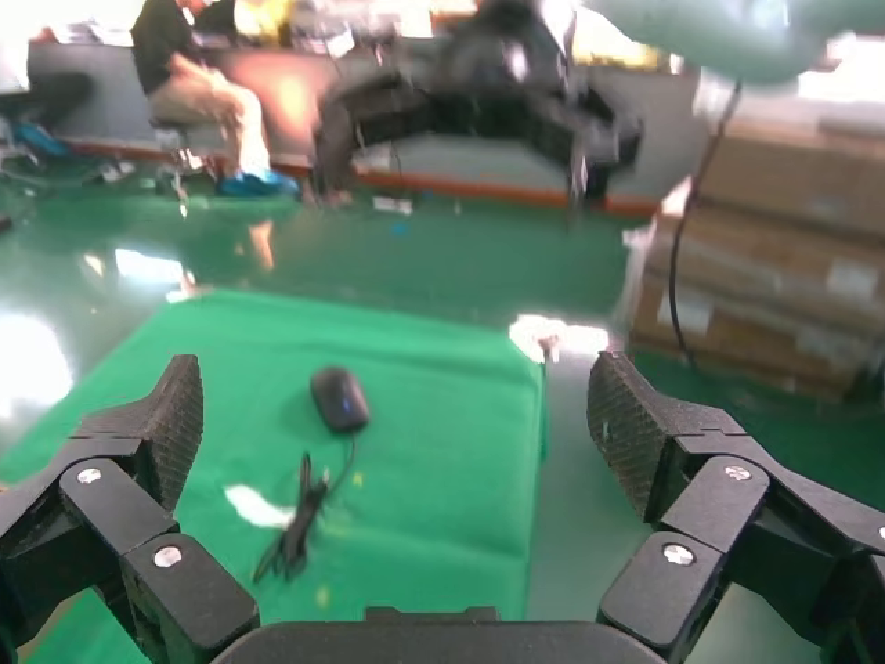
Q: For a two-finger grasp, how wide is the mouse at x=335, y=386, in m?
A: 0.053 metres
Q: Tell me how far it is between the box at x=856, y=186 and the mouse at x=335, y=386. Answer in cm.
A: 147.4 centimetres
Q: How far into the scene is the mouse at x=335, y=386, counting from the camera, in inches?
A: 27.0 inches
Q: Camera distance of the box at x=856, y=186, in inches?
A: 55.8 inches
